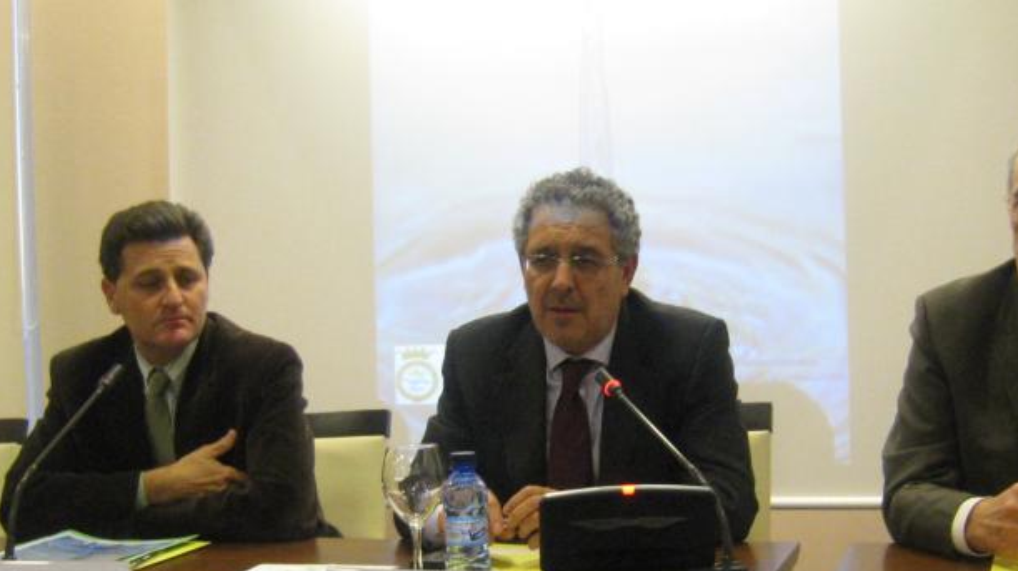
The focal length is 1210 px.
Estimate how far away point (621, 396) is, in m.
1.744
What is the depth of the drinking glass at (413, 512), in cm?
180.8
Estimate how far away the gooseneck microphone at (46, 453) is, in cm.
197.8
